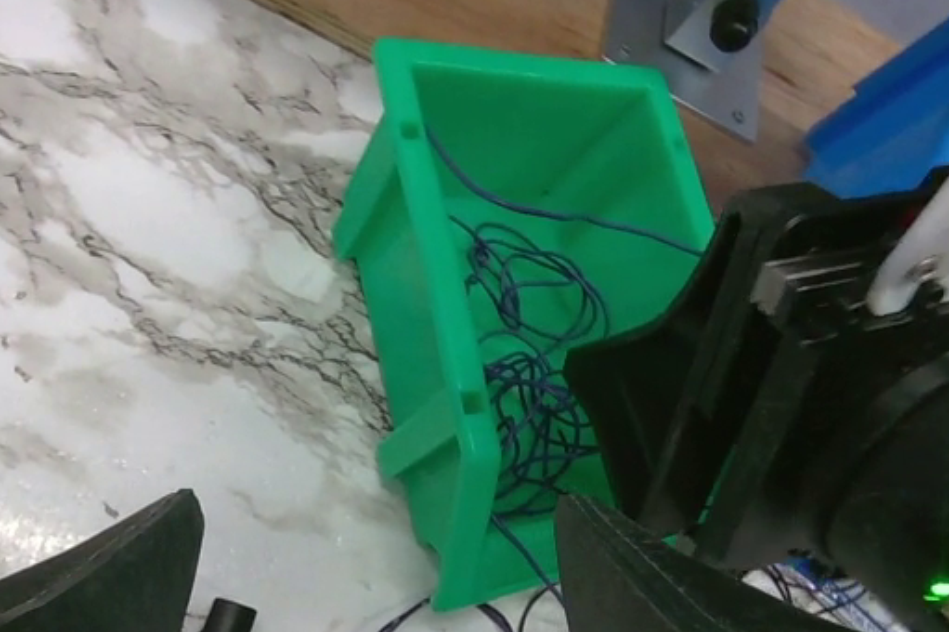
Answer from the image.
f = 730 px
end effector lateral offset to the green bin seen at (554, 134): 6.2 centimetres to the right
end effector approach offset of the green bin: 19.1 centimetres
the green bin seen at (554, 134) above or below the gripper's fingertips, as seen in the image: above
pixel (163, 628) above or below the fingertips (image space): below
